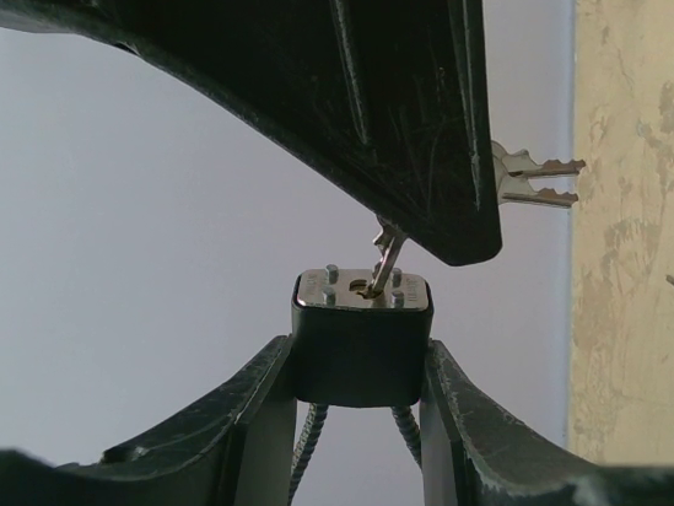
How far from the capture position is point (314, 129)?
0.10 meters

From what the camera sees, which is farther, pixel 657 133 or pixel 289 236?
pixel 289 236

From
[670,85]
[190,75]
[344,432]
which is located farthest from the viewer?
[344,432]

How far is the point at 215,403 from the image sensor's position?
0.315 ft

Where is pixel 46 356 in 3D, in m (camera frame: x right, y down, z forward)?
(-0.360, 0.130, 0.688)

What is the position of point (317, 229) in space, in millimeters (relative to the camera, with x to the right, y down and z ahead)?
(-25, -32, 733)

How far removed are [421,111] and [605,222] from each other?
2.193 feet

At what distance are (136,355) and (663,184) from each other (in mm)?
680

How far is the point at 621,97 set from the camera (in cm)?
64.9

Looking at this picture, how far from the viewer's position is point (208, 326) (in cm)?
71.4

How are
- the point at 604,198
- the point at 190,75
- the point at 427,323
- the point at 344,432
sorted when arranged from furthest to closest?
the point at 344,432
the point at 604,198
the point at 427,323
the point at 190,75

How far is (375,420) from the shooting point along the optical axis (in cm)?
75.3

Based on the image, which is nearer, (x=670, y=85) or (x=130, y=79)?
(x=670, y=85)

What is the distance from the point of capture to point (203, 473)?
0.07 m

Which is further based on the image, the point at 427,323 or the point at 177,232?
the point at 177,232

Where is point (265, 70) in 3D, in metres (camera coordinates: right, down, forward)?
(-0.013, -0.033, 0.099)

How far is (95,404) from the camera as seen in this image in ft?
2.29

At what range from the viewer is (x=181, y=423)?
87mm

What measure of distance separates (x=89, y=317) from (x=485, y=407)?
69.3cm

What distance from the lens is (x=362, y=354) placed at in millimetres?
124

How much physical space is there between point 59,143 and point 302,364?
66.8cm

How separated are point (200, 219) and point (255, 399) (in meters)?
0.64

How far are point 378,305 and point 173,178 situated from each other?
63.3cm
